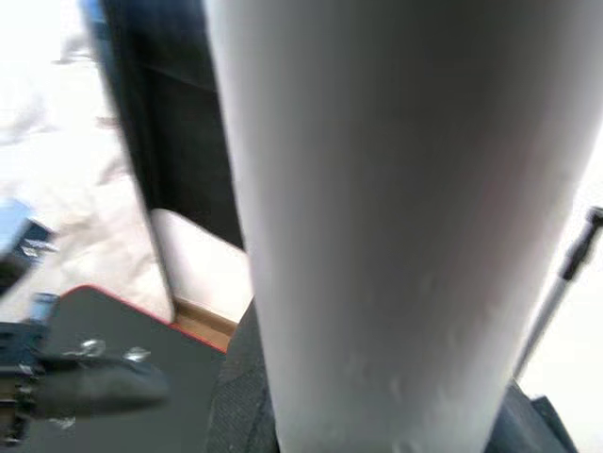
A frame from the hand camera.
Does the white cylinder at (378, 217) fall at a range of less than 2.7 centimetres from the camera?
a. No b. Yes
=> a.
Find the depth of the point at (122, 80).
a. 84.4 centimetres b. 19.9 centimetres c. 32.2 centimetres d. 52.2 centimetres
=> a.
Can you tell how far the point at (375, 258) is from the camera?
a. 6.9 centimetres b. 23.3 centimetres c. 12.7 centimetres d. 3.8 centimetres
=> a.
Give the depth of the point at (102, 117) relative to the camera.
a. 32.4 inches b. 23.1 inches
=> a.
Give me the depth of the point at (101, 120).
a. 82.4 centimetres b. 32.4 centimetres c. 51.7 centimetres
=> a.
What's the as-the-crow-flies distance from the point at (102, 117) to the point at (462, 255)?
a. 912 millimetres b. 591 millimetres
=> a.
